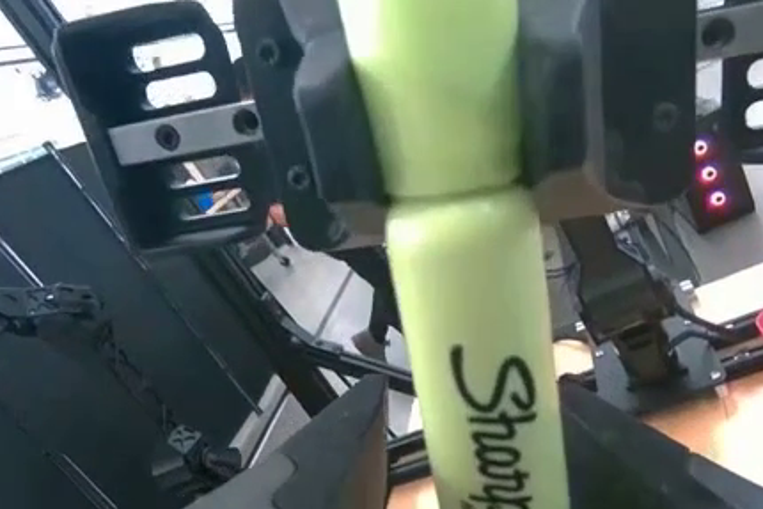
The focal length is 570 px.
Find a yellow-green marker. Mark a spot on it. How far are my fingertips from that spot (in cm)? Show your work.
Where the fingertips would meet: pixel (462, 416), depth: about 10.9 cm
Yellow-green marker: pixel (430, 45), depth: about 5.7 cm
Ahead = object depth - fingertip depth = 5.7 - 10.9 = -5.2 cm
Right of the fingertips: about -0.8 cm
Down from the fingertips: about -4.6 cm
Distance = sqrt(ahead^2 + right^2 + down^2) = sqrt((-5.2)^2 + (-0.8)^2 + (-4.6)^2) = 7.0 cm
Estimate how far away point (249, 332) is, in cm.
63.4
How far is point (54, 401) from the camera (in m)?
2.215
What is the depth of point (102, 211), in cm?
265.4
